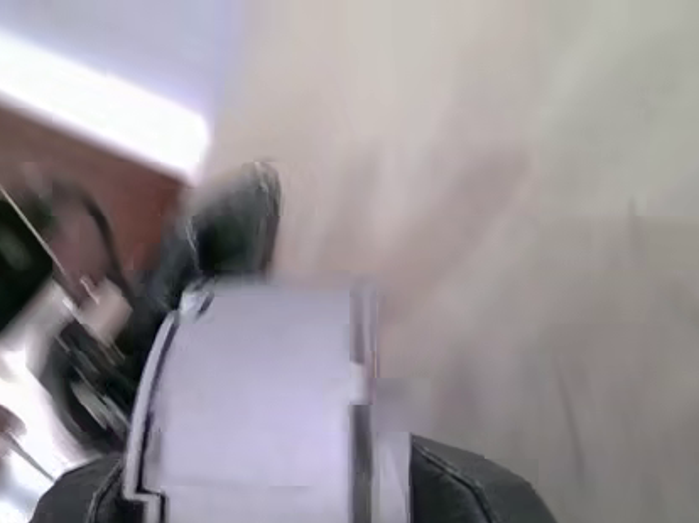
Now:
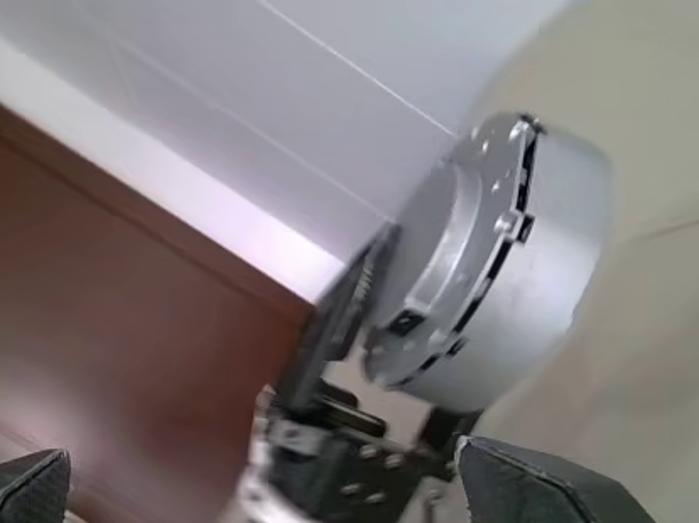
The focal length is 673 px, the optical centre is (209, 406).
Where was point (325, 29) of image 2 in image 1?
out of view
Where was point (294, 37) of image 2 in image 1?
out of view
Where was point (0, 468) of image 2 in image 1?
on the gripper
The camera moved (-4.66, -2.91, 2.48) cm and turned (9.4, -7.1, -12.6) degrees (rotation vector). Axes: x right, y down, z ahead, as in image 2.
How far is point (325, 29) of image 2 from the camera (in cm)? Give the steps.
Match in image 1: out of view, so can't triangulate
Estimated depth ≈ 86.9 cm
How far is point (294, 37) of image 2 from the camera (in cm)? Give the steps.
Match in image 1: out of view, so can't triangulate
Estimated depth ≈ 89.9 cm
